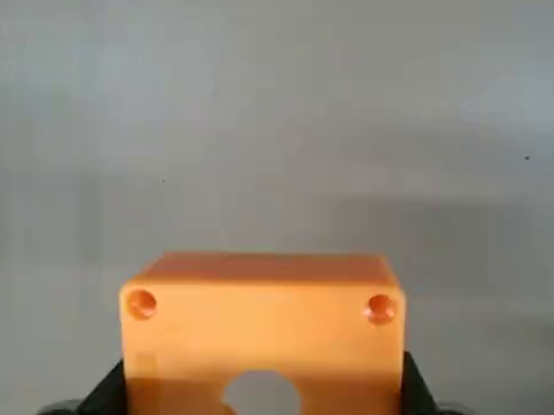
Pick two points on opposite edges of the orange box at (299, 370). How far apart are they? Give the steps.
Real size ≈ 7.5 cm
Endpoints: (125, 370), (401, 370)
Apparent size = 401 − 125 = 276 px
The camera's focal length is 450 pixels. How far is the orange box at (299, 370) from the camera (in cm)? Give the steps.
Distance from the camera = focal length × real size / apparent size = 450 × 7.5 / 276 = 12.2 cm
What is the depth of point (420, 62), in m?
0.351
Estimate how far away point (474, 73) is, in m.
0.352
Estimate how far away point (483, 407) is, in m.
0.418
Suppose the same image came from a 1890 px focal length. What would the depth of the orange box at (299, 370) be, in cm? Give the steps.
Distance from the camera = focal length × real size / apparent size = 1890 × 7.5 / 276 = 51.4 cm
